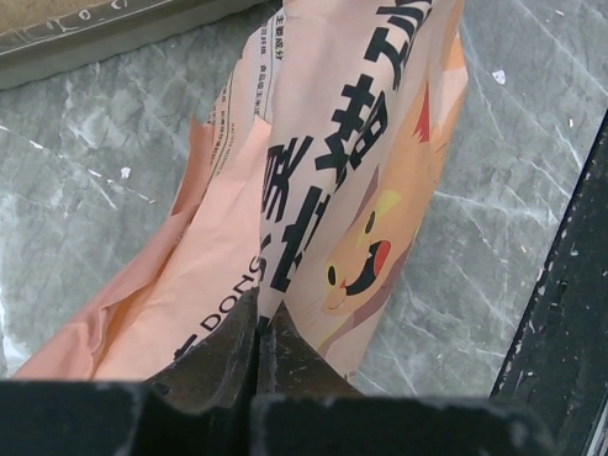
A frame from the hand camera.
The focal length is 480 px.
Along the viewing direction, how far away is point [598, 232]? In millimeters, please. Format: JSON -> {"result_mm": 307}
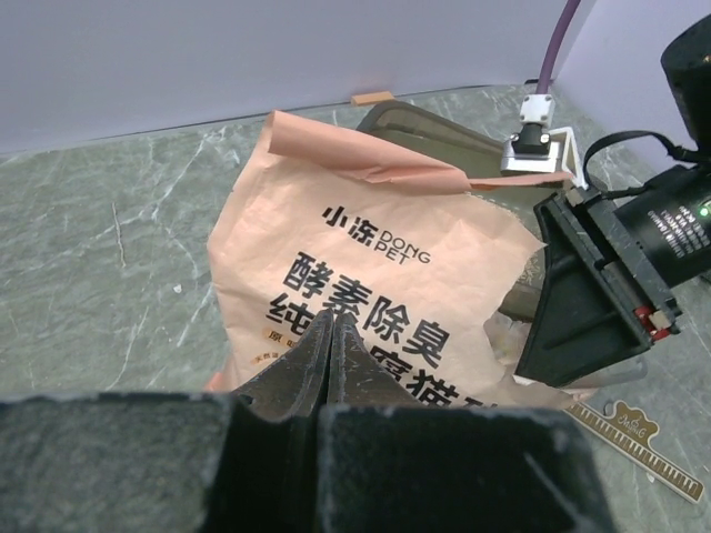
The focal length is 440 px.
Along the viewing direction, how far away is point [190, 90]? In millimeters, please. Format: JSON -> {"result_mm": 618}
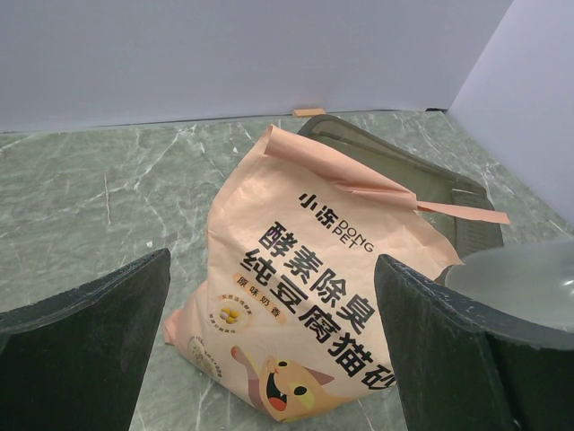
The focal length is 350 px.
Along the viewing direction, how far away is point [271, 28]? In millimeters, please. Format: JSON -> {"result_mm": 635}
